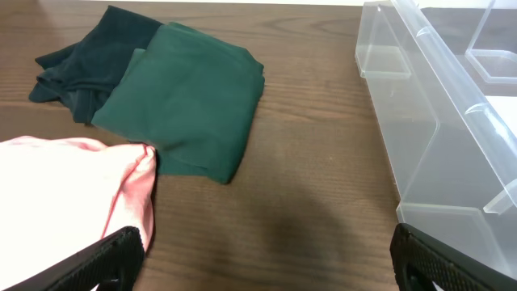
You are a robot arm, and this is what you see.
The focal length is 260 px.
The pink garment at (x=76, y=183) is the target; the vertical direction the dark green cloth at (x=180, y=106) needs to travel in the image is down.
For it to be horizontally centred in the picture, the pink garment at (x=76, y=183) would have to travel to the right.
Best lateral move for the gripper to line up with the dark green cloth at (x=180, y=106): left.
